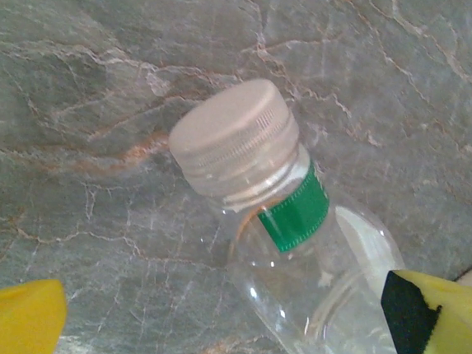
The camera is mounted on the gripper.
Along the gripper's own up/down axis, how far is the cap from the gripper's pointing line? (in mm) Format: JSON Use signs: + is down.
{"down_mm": -40}
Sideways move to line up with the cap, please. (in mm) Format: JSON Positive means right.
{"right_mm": 3}
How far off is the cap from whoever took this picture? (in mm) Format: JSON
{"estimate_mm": 91}
